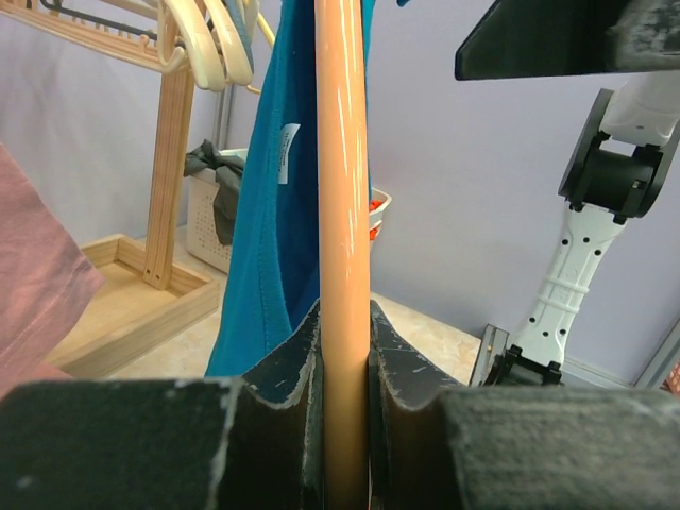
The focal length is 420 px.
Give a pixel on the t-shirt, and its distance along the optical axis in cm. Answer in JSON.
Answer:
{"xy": [255, 213], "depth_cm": 17.1}

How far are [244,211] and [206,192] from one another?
63.4cm

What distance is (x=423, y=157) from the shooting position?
83.4 cm

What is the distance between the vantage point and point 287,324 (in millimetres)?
167

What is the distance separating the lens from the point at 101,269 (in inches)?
28.44

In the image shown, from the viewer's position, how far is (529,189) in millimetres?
776

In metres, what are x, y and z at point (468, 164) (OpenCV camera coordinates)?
(0.238, -0.178, 0.805)

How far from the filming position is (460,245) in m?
0.857

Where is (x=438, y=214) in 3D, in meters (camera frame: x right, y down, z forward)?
(0.191, -0.086, 0.855)

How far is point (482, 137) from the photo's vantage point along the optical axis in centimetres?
78.1

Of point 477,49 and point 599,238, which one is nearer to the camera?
point 477,49

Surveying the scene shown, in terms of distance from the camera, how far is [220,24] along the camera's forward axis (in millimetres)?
344

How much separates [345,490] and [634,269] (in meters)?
0.821

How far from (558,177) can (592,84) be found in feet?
0.529

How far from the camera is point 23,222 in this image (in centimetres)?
24.3

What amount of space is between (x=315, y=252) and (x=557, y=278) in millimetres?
417

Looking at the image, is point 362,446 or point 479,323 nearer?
point 362,446

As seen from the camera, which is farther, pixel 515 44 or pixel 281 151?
pixel 515 44
